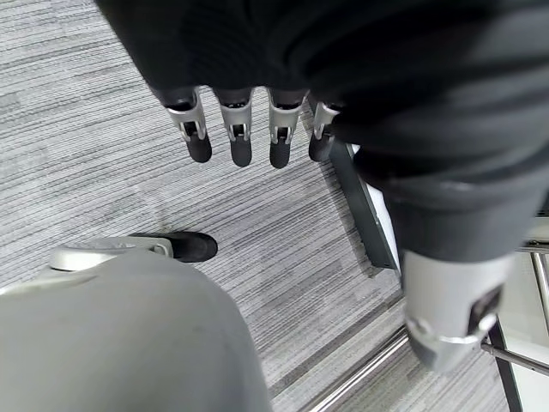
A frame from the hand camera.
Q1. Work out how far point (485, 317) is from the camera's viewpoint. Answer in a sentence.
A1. The camera is 2.4 inches from point (485, 317).

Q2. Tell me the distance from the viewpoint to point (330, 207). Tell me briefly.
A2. Estimated at 30.1 inches.

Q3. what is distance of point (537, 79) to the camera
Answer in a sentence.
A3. The camera is 1.2 inches from point (537, 79).

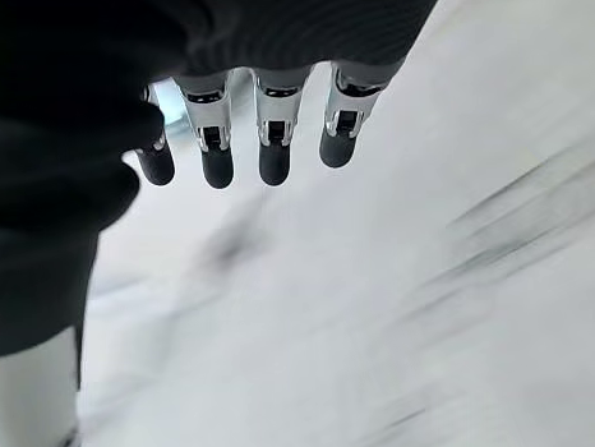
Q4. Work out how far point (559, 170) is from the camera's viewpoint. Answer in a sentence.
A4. The camera is 24.5 inches from point (559, 170).

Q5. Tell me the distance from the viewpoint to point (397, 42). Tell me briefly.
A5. Estimated at 3.6 inches.

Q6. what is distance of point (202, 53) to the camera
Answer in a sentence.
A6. The camera is 3.0 inches from point (202, 53).

